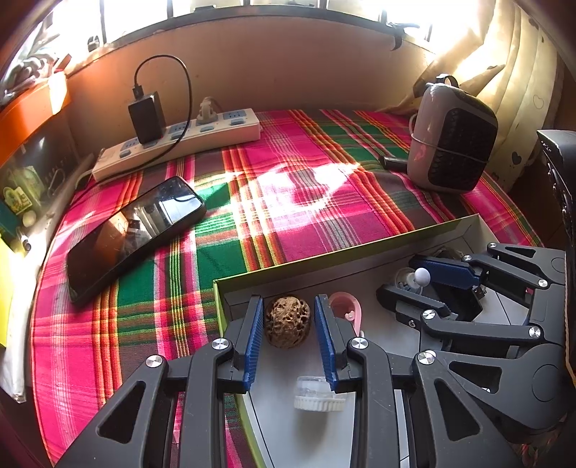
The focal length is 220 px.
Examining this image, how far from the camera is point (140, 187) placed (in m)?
0.221

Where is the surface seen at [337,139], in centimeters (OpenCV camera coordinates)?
(7.2, -15.3, 29.2)

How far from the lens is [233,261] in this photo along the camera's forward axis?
0.533 ft

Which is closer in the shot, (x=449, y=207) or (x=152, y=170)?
(x=449, y=207)

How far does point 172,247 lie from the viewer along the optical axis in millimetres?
168

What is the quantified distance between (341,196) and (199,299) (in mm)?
157

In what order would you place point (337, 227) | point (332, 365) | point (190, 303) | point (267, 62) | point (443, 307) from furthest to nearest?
point (267, 62) > point (337, 227) > point (190, 303) > point (443, 307) > point (332, 365)

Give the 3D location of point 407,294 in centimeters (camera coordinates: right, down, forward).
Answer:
(7.2, 3.0, 11.8)

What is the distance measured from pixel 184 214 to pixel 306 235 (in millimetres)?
106

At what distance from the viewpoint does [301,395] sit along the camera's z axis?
9.1 centimetres

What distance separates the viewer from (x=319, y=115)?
1.154ft

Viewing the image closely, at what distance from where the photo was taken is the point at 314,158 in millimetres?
253

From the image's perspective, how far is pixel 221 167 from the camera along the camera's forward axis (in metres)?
0.237

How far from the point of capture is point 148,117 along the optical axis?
0.213 meters

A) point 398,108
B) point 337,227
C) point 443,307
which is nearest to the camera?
point 443,307

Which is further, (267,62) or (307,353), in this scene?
(267,62)

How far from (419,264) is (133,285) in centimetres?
22.2

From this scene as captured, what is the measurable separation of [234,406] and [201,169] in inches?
9.31

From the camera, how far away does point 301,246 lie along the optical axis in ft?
0.565

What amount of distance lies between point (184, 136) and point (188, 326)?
0.237 meters

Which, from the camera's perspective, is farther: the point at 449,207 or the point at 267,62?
the point at 267,62

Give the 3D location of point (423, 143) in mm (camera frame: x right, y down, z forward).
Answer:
(143, -107, 186)

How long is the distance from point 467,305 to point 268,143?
0.287 m
